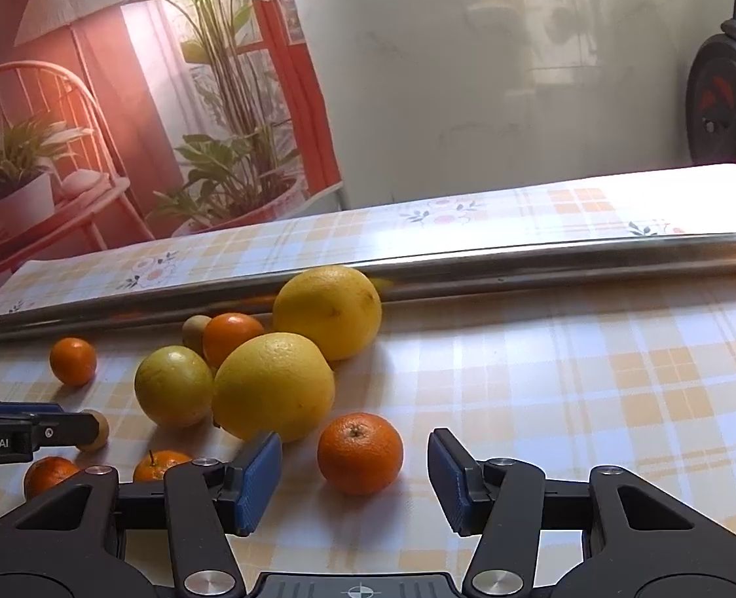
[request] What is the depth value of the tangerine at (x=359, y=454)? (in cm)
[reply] approximately 19.6 cm
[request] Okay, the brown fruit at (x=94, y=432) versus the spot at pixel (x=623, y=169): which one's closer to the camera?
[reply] the brown fruit at (x=94, y=432)
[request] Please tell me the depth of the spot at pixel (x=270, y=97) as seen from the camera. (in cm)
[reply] approximately 102.8 cm
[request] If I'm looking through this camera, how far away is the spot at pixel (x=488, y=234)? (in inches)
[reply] approximately 14.1 in
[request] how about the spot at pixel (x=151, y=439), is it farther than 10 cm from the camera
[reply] yes
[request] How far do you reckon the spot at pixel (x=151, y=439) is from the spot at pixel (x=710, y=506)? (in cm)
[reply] approximately 29.8 cm
